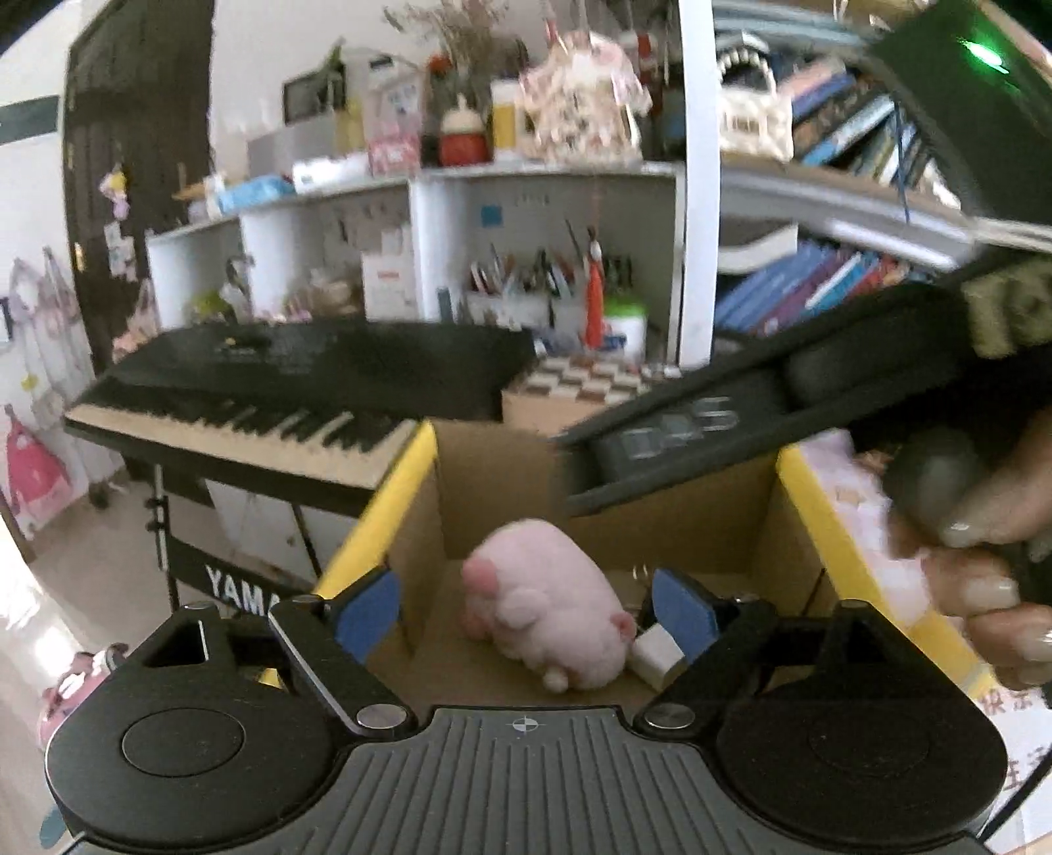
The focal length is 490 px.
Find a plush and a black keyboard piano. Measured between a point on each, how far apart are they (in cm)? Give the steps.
Plush: at (538, 598), depth: about 24.8 cm
Black keyboard piano: at (304, 414), depth: about 57.1 cm
Offset in the image plane: about 31.2 cm
Depth offset = 57.1 - 24.8 = 32.3 cm
Total distance = sqrt(offset in the image plane^2 + depth offset^2) = sqrt(31.2^2 + 32.3^2) = 44.9 cm
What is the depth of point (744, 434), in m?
0.09
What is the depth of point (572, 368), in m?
0.60
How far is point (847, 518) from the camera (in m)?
0.40
